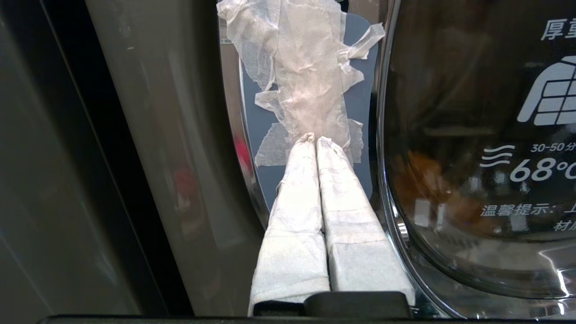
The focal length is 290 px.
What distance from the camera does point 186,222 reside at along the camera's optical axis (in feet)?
0.704

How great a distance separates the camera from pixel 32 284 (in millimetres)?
208

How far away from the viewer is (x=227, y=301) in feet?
0.691

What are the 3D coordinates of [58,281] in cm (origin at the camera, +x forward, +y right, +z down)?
(21.5, -16.7, 8.6)

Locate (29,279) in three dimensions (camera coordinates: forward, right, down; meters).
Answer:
(0.206, -0.180, 0.081)

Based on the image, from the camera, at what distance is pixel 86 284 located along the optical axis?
224mm

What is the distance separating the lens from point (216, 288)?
0.207 meters

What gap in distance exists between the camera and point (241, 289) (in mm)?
207

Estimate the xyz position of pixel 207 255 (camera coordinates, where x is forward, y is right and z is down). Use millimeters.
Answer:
(208, -56, 64)

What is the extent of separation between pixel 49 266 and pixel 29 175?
0.072 meters

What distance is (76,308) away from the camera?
22.7 cm

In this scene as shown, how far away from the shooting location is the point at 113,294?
23.6cm

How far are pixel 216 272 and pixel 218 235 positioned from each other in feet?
0.083

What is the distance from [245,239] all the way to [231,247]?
11mm

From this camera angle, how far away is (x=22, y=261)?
20.1 cm
